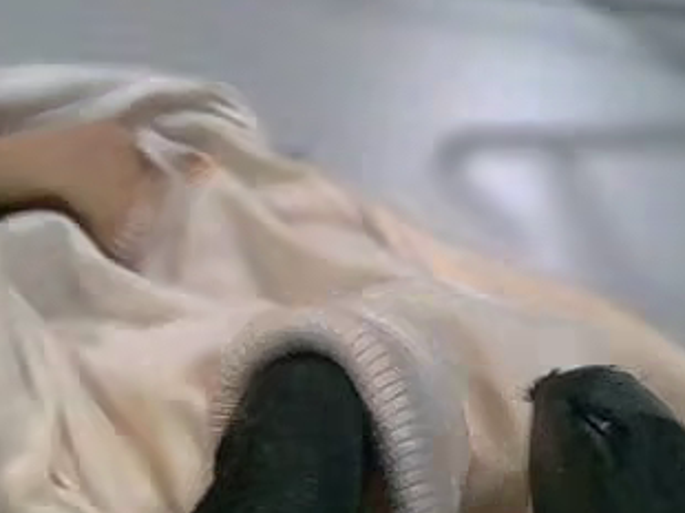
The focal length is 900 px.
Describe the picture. Two dark gripper fingers are at a pale, crumpled cloth with a ribbed edge, with a blurry grey background behind it.
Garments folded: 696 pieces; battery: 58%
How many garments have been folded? 696 pieces have been folded.
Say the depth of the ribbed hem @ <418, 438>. 0.085 meters.
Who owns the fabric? I can't tell from the photo who owns it.
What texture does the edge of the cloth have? It has a ribbed texture, with rows of short parallel ridges.
